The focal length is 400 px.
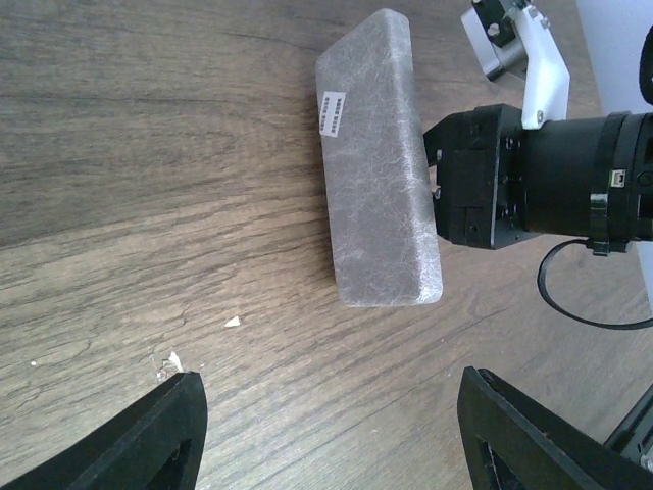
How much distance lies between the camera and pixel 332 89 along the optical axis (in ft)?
0.801

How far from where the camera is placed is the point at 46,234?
0.608ft

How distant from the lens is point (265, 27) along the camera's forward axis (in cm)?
26.5

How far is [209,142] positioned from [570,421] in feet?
1.431

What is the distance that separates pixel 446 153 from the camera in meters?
0.200

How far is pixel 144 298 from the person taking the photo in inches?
8.08

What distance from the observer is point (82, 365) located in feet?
0.613

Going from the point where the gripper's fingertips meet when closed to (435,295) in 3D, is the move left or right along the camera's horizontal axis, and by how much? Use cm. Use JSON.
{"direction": "right", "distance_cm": 5.3}

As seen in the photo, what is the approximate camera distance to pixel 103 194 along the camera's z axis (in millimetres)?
201

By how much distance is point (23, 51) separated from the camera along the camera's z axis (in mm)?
189

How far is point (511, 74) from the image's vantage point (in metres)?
0.206

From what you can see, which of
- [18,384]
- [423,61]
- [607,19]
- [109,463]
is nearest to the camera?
[109,463]

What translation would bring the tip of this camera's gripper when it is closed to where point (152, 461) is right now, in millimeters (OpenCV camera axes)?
(-32, 3, -26)

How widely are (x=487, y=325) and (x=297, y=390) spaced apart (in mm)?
193

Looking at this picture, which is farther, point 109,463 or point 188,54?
point 188,54

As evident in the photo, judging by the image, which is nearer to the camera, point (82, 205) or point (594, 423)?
point (82, 205)

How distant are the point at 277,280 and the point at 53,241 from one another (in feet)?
0.385

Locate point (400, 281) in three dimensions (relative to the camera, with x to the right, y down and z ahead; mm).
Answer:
(36, 17, 207)

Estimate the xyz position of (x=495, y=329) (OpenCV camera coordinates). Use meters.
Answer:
(0.148, 0.073, 0.359)

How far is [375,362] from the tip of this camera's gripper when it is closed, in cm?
19.4

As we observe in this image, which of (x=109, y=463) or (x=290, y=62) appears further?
(x=290, y=62)

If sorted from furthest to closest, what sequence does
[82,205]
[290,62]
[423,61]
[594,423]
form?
1. [594,423]
2. [423,61]
3. [290,62]
4. [82,205]

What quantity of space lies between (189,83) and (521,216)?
0.649ft

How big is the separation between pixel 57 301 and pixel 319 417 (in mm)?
160

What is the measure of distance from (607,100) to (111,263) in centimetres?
67.4

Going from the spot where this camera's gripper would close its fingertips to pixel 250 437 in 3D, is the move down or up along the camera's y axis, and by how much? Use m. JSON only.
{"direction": "down", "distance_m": 0.073}

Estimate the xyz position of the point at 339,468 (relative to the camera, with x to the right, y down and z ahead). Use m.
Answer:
(0.006, 0.141, 0.255)
